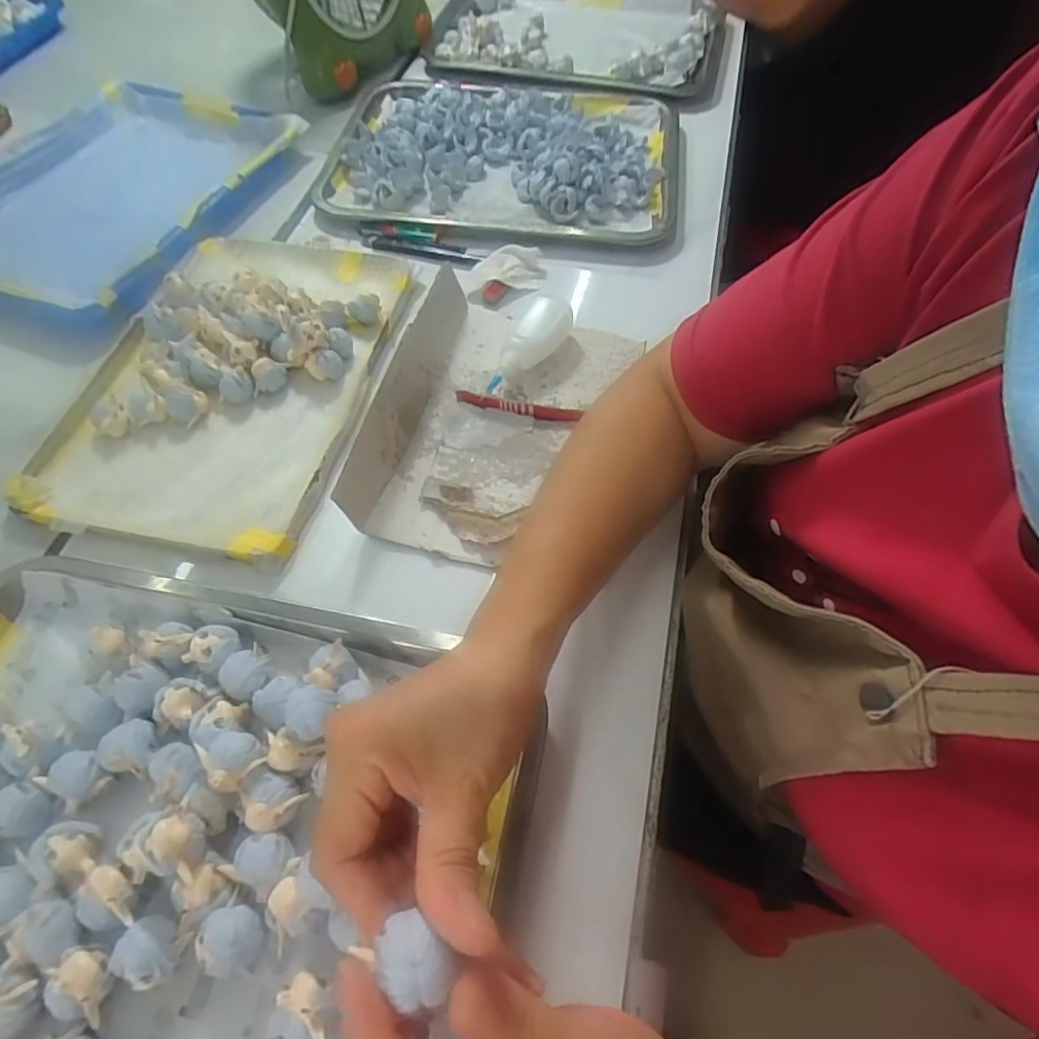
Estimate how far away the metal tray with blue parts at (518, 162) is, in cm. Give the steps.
Edge pixels: (332, 150), (677, 178)
Actual size ≈ 35.5 cm
Apparent size = √((677 − 332)² + (178 − 150)²) = 346 px
Focal length ≈ 610 px
Depth = focal length × actual size / apparent size = 610 × 35.5 / 346 = 62.6 cm
